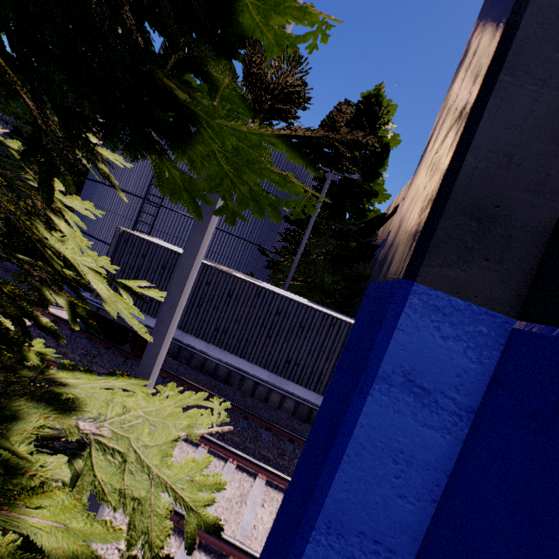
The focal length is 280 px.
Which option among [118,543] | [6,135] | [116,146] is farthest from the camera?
[6,135]

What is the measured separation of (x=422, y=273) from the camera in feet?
4.29

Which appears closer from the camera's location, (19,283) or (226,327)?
(19,283)

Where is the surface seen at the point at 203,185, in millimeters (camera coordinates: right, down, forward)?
(-573, -712, 2119)

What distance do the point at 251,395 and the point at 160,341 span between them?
6.29m

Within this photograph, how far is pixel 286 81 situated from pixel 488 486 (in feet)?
5.38

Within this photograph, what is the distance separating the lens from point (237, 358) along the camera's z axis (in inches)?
349

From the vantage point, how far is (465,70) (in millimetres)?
1822

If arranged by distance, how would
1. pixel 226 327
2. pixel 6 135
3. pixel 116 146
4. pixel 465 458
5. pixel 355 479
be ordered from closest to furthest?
pixel 465 458 < pixel 355 479 < pixel 116 146 < pixel 226 327 < pixel 6 135

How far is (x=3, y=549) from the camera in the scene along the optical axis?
105 centimetres

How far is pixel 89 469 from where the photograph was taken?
5.98 ft

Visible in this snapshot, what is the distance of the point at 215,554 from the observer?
4.64 m

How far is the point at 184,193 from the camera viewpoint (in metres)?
2.29

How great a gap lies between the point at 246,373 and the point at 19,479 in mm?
7290

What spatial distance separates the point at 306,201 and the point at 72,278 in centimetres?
334

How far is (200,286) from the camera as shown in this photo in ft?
30.3

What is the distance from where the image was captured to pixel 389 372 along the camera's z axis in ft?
4.32

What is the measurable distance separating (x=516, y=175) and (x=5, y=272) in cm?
1807

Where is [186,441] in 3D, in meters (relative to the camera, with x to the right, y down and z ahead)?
(-2.30, 4.01, 6.92)

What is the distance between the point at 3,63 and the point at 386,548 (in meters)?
3.83

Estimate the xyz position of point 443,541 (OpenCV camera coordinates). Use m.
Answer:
(0.67, 1.08, 1.15)

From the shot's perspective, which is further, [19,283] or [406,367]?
[19,283]
